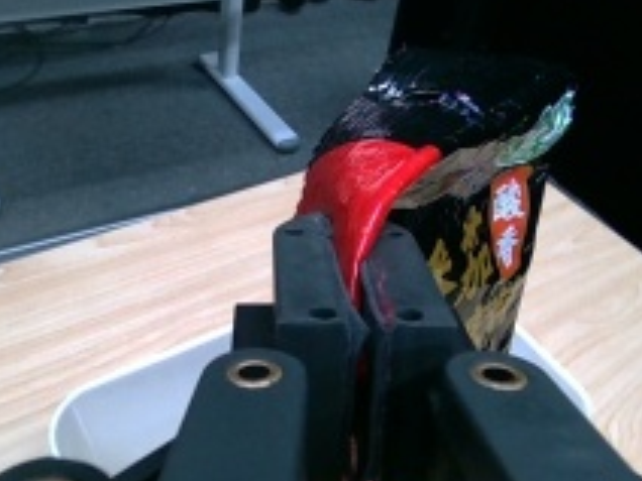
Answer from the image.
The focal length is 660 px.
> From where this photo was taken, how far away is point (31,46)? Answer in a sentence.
Point (31,46) sits about 1.86 m away.
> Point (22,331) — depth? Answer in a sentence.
The depth is 0.41 m.
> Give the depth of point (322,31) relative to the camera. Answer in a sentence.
The depth is 2.26 m.
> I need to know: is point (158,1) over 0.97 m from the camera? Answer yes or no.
yes
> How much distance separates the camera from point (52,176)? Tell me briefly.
1.47 m or so.
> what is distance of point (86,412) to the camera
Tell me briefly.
Depth: 0.29 m.
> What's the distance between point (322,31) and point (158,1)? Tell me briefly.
About 0.75 m, straight-line.
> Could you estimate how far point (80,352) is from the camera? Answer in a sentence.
The camera is 0.41 m from point (80,352).
